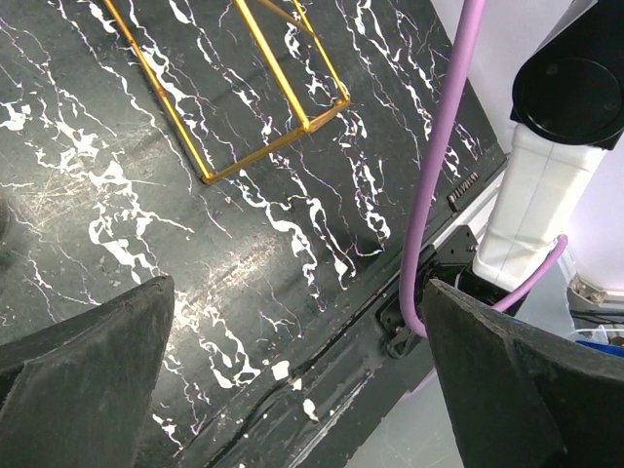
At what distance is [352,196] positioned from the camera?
0.505 m

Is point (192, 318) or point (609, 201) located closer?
point (192, 318)

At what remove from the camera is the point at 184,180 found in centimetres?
40.4

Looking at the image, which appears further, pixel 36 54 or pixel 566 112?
pixel 36 54

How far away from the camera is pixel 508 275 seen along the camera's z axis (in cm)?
39.8

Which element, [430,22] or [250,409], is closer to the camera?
[250,409]

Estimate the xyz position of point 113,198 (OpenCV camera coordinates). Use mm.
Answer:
(-177, -32, 370)

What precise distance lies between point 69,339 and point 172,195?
32.6cm

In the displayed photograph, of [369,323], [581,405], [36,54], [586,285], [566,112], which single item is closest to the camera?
[581,405]

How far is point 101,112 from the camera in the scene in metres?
0.370

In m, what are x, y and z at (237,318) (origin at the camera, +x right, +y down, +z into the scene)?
(-0.075, 0.085, 0.423)

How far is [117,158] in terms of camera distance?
374 millimetres

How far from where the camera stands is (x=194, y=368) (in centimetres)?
39.9

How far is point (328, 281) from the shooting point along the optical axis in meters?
0.481

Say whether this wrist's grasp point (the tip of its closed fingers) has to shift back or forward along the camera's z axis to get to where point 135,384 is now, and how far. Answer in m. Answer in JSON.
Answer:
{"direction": "back", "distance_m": 0.036}

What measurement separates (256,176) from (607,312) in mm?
631

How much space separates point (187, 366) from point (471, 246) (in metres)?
0.408

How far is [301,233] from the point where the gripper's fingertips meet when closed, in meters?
0.318

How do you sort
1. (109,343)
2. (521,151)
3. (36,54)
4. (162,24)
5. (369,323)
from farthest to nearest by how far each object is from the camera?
(369,323)
(162,24)
(36,54)
(521,151)
(109,343)

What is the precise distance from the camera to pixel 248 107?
44.1cm

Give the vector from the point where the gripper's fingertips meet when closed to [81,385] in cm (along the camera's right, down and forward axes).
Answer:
(-4.2, 1.2, -6.4)

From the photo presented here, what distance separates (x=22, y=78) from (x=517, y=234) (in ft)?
1.416

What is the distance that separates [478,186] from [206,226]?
414 mm

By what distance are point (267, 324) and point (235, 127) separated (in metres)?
0.207

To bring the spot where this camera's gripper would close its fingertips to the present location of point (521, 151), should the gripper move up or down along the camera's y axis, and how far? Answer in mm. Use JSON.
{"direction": "up", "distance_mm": 76}

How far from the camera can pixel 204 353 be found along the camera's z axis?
40.4 cm

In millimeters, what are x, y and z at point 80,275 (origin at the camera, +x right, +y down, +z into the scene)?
(-198, 35, 354)
